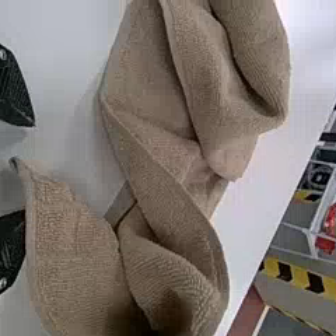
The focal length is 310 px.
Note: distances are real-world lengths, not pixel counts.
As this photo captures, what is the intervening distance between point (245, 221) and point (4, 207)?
0.341m

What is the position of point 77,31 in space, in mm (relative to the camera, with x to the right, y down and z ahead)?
(-67, -101, 218)

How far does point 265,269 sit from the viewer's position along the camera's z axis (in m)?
2.197

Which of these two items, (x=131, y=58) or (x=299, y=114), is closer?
(x=131, y=58)

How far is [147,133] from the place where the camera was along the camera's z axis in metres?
0.253

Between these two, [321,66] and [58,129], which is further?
[321,66]

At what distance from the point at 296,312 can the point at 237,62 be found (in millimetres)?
2703

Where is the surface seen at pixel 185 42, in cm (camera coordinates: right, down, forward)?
(1.4, -10.2, 24.8)

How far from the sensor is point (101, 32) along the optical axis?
0.234 metres

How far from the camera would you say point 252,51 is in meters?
0.273

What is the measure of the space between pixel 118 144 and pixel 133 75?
61mm

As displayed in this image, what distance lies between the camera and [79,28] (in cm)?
21.9

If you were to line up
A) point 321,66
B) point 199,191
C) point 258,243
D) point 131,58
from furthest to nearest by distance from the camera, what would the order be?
point 321,66
point 258,243
point 199,191
point 131,58

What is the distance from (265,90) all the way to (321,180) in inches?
99.29

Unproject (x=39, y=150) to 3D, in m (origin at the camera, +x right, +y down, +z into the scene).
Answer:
(-0.091, -0.012, 0.208)

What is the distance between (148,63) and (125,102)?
0.133 feet

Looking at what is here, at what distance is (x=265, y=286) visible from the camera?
94.99 inches

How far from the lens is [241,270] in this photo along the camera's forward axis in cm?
45.6

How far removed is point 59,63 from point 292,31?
0.409 m

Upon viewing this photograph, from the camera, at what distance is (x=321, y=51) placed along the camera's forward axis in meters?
0.590

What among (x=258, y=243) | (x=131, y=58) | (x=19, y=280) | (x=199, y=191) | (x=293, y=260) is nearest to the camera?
(x=19, y=280)

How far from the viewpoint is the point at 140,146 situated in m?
0.240

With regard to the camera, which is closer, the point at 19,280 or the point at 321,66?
the point at 19,280
